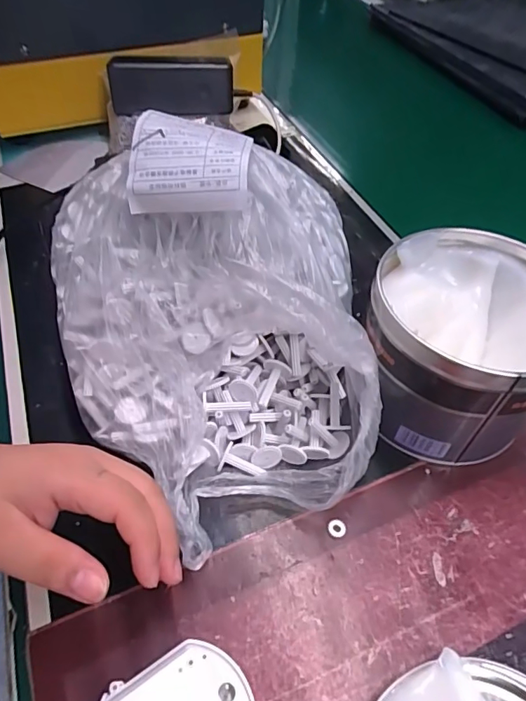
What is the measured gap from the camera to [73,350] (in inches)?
11.98

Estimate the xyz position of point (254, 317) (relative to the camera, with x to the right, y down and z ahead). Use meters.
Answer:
(-0.005, -0.022, 0.306)

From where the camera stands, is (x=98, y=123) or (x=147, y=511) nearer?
(x=147, y=511)

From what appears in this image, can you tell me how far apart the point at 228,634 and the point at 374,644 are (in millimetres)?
79

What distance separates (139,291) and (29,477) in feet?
0.40

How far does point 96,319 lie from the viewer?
0.31 meters

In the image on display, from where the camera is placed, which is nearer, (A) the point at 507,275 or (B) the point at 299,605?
(B) the point at 299,605

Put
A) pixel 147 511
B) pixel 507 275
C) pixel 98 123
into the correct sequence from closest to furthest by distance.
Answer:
pixel 147 511 → pixel 507 275 → pixel 98 123

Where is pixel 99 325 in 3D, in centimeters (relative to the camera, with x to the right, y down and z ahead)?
(-10.8, -1.6, 31.1)

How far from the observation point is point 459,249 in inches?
13.20

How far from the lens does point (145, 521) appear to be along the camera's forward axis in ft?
0.72

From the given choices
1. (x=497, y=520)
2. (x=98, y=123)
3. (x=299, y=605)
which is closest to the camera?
(x=299, y=605)

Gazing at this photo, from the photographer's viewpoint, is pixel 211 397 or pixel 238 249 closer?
pixel 238 249

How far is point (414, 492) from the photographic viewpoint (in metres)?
0.31

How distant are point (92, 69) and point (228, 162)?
1.238ft

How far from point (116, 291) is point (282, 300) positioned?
0.11m

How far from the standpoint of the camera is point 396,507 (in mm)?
302

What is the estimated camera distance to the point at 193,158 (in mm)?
280

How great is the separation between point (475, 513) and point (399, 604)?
0.08 m

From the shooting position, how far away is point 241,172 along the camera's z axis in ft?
0.89

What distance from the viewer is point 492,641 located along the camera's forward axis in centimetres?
25.6

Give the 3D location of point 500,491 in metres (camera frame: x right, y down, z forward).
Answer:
(0.156, 0.092, 0.312)

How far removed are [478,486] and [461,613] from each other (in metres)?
0.08
